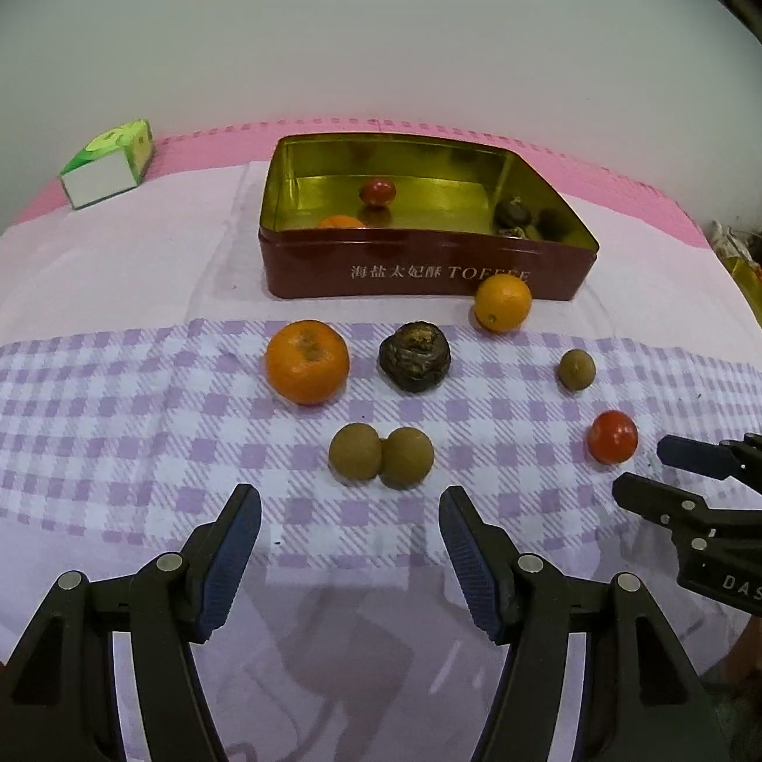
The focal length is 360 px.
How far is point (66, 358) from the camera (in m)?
0.20
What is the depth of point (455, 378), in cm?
19.5
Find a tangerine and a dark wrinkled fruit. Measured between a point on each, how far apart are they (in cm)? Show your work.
Tangerine: at (307, 362), depth ~ 16.3 cm
Dark wrinkled fruit: at (414, 356), depth ~ 17.8 cm
Gap in the image plane ~ 5.2 cm
Depth gap = 17.8 - 16.3 = 1.5 cm
Distance = sqrt(gap in the image plane**2 + depth gap**2) = sqrt(5.2**2 + 1.5**2) = 5.4 cm
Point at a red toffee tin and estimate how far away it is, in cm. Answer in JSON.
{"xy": [423, 276], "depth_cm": 21.3}
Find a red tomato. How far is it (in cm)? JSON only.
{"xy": [612, 437], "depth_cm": 15.7}
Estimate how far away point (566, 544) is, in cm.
15.0
